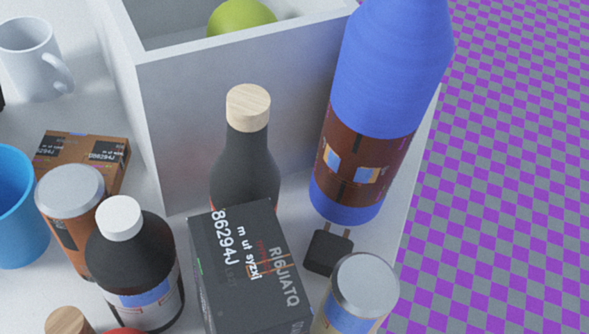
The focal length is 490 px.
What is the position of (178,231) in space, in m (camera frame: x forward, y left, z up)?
(0.523, 0.124, -0.069)

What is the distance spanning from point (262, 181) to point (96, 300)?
22.2 centimetres

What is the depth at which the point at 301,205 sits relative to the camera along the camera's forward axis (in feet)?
1.833

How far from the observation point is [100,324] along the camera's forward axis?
0.458m

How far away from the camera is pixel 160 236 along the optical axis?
0.374 meters

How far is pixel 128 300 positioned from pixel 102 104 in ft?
1.042

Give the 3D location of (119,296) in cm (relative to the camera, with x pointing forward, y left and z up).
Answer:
(37.7, 13.5, -10.0)

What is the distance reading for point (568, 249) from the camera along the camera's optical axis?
5.338 ft

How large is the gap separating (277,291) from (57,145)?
34.9 centimetres

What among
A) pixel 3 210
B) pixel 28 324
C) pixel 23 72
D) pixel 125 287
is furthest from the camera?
pixel 23 72

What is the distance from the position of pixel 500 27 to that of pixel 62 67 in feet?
7.341

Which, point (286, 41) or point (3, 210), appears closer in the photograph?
point (286, 41)

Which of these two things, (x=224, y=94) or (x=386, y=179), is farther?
(x=386, y=179)

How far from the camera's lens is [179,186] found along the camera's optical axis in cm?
49.8

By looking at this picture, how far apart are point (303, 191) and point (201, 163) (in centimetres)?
13.8

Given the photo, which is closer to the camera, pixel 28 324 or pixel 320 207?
pixel 28 324

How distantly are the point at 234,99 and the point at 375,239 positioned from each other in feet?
0.919

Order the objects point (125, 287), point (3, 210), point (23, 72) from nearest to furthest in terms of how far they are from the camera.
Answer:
point (125, 287), point (3, 210), point (23, 72)

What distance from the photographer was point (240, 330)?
304 mm

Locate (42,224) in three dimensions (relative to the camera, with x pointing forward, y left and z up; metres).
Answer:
(0.466, 0.242, -0.055)

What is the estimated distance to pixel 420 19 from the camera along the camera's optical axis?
13.62 inches

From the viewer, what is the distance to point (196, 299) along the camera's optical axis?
48.1 cm

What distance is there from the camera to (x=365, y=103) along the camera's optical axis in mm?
398
